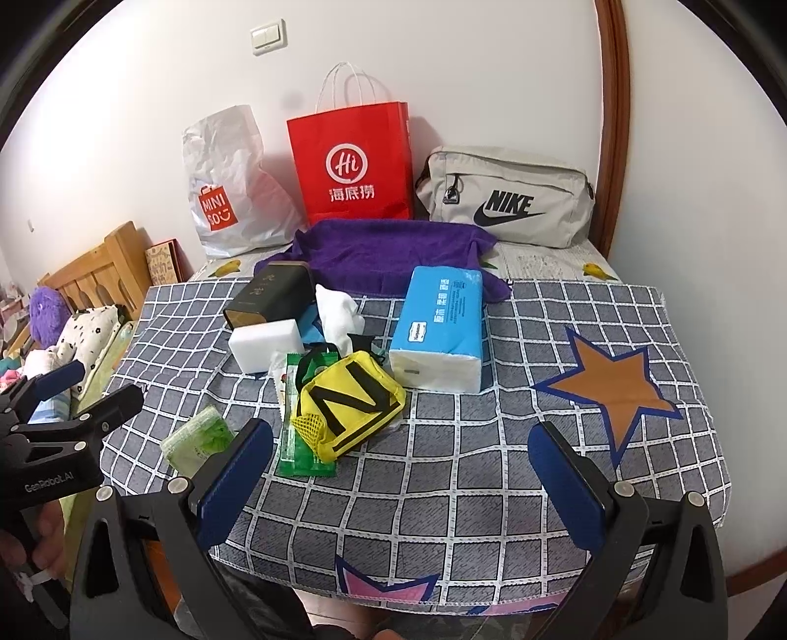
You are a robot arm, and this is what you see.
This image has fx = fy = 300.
**For moving the Nike bag at (529, 198) to the yellow pouch, state the direction in the image: up or down.**
down

**To reach the Nike bag at (529, 198), which way would the white sponge block at (252, 345) need to slide across the image, right or left?**
right

**Which direction, right or left, gets the yellow pouch over to the Nike bag at (529, 198)?**
right

**Going by the photo, to move the Nike bag at (529, 198) to where the purple towel at (353, 256) is, would you go right or left?**
left

**Horizontally in the photo, is the path from the white sponge block at (252, 345) to the blue tissue box at (436, 345) to the right or to the left?**
right

**From the Nike bag at (529, 198), is the white sponge block at (252, 345) down or up in the frame?**
down

**Looking at the gripper camera image, is the yellow pouch wider than 4 cm? Yes or no?**
yes

